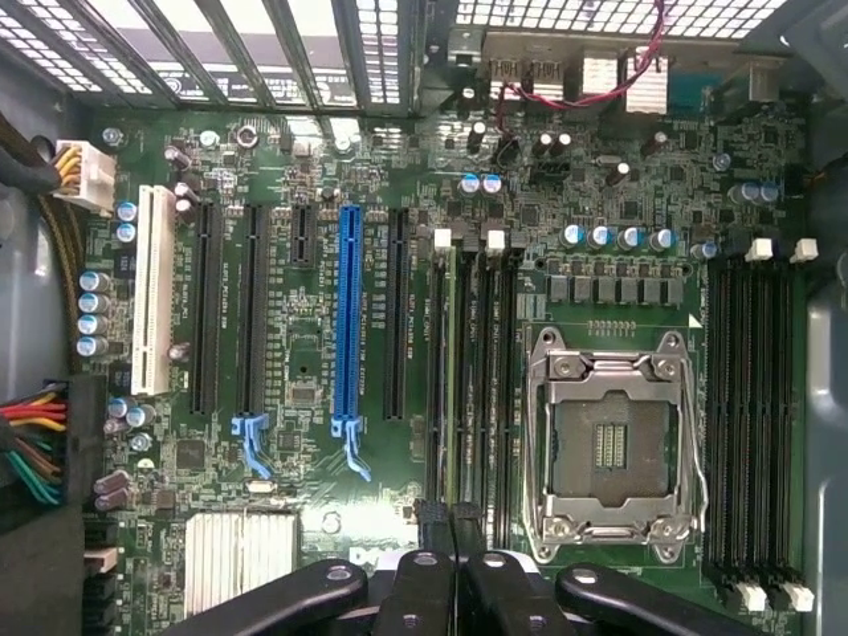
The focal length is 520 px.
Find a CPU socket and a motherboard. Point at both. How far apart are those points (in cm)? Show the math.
CPU socket: at (611, 436), depth ≈ 23.1 cm
Motherboard: at (534, 318), depth ≈ 23.3 cm
Difference across the image ≈ 6.2 cm
Depth difference = 23.3 - 23.1 = 0.2 cm
Total distance = √(difference across the image² + depth difference²) = √(6.2² + 0.2²) = 6.2 cm
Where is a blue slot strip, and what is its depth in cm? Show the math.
Position in the image: (346, 424)
Opposite edges: (342, 207), (350, 467)
Apparent size = √((350 - 342)² + (467 - 207)²) = 260 px
Real size ≈ 10.8 cm
Depth = focal length × real size / apparent size = 520 × 10.8 / 260 = 21.6 cm
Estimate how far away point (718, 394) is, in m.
0.232
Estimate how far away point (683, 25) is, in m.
0.194
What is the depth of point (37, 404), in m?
0.192
